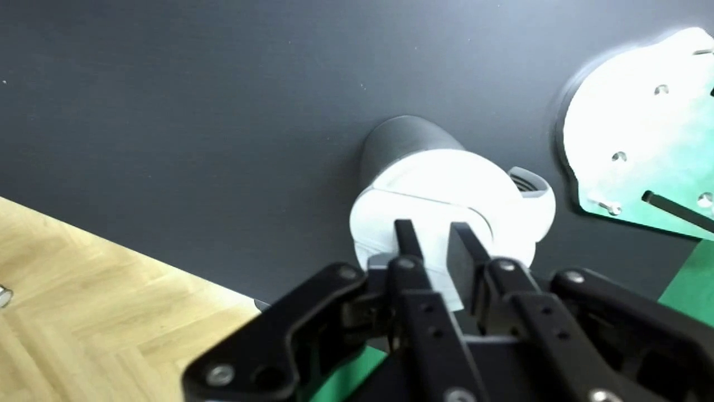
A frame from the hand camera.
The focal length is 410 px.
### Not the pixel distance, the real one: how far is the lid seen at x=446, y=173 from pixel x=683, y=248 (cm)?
Roughly 40.8 cm in a straight line.

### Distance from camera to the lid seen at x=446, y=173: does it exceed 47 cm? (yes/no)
no

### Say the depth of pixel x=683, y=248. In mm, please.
448 mm, roughly.

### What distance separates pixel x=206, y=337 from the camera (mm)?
Its depth is about 1376 mm.

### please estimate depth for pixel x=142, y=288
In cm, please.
132.7 cm from the camera.

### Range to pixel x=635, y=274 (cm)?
46.0 cm.

